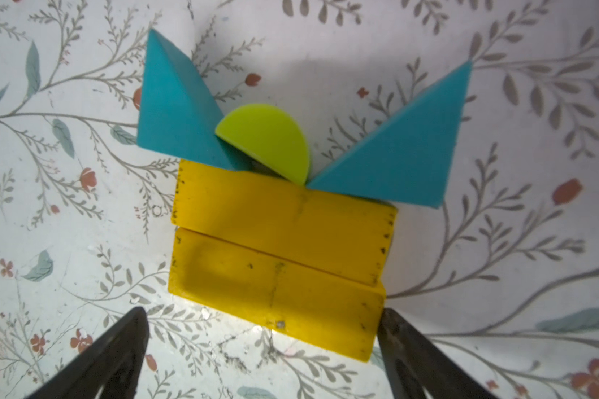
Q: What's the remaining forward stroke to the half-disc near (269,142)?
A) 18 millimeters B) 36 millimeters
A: A) 18 millimeters
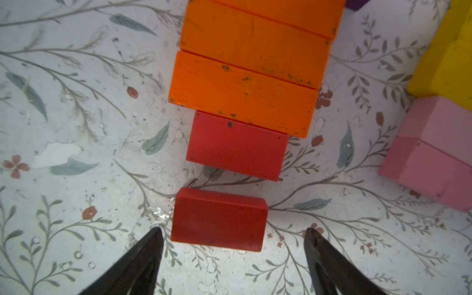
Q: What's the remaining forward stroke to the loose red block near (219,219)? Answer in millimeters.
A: 13 millimeters.
